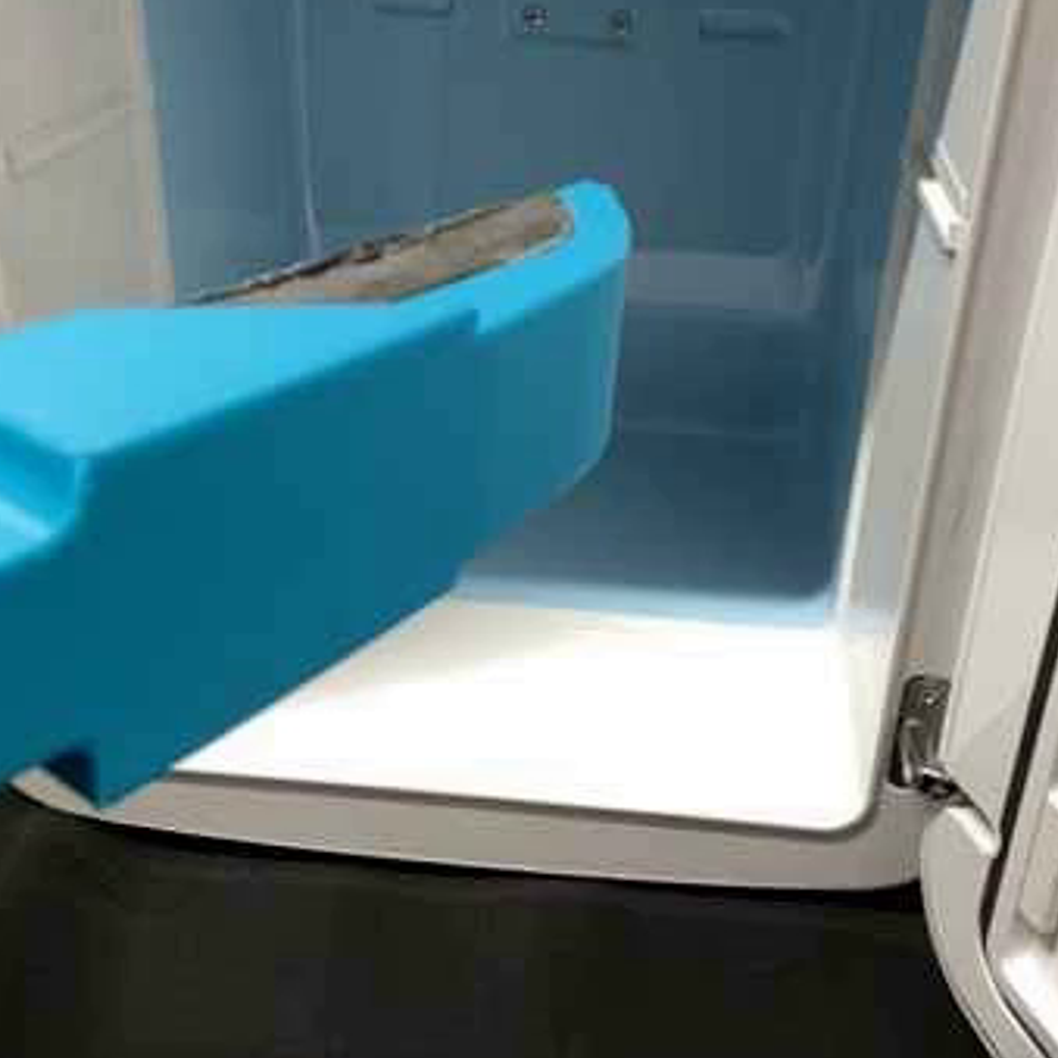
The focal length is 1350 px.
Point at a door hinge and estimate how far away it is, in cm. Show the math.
Position in the image: (925, 697)
Opposite edges: (915, 679), (926, 794)
Apparent size = √((926 − 915)² + (794 − 679)²) = 116 px
Real size ≈ 2.7 cm
Depth = focal length × real size / apparent size = 1350 × 2.7 / 116 = 31.4 cm
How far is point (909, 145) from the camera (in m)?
0.338
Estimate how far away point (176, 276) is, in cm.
39.5
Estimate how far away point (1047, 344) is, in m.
0.274
